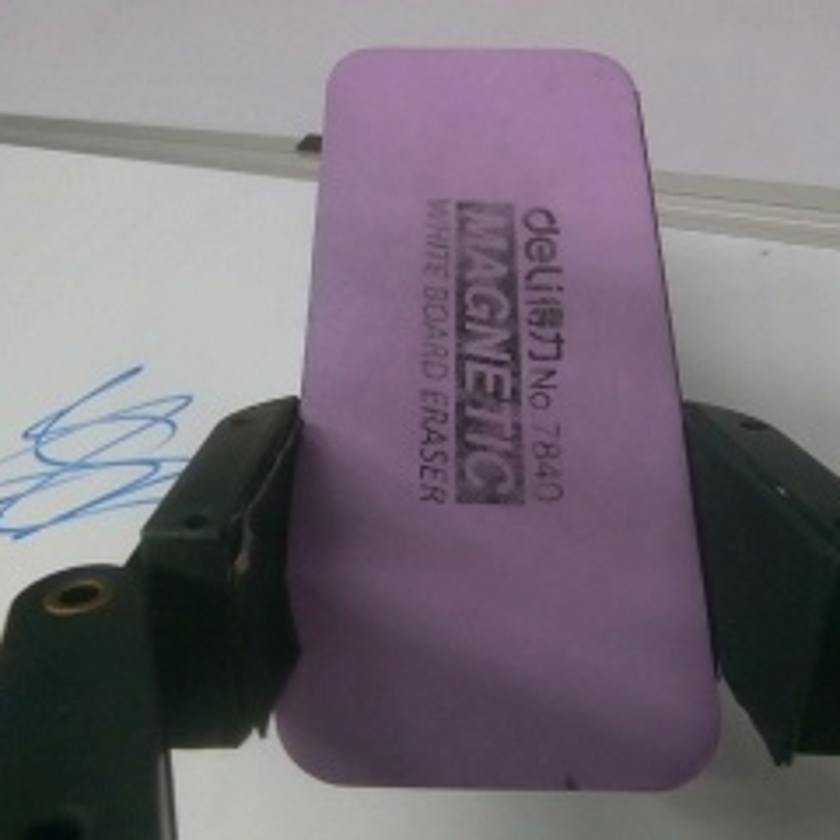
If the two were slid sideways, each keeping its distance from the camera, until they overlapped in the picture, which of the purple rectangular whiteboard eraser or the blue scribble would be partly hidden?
The blue scribble
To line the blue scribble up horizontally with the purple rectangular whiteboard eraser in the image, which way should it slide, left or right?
Right
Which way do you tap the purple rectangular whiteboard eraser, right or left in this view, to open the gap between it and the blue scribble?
Right
